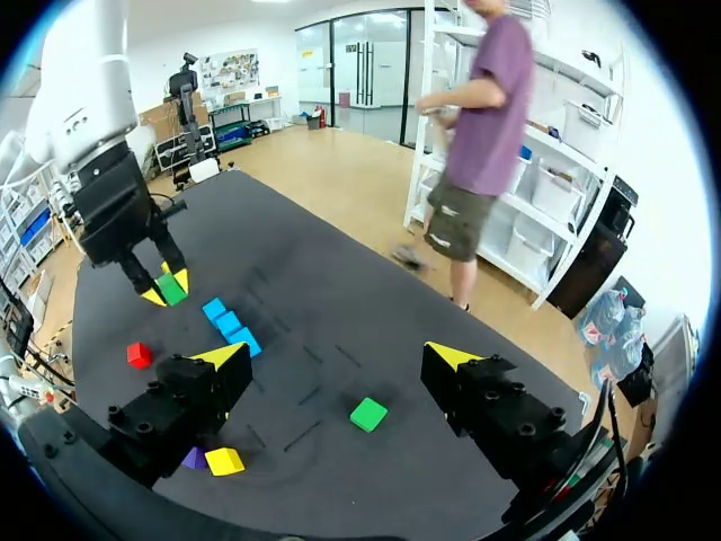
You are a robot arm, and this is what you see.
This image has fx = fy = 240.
- I want to know how far the point at [517, 262] is from the point at [385, 392]. [mm] Number only.
= 1341
- Distance of the point at [535, 339] from the lens (mm)? Number only.
= 984
- Need depth of the point at [275, 428] from the camera. [mm] Number only.
= 225
- nearer the camera? the point at [197, 296] or the point at [385, 392]
= point at [385, 392]
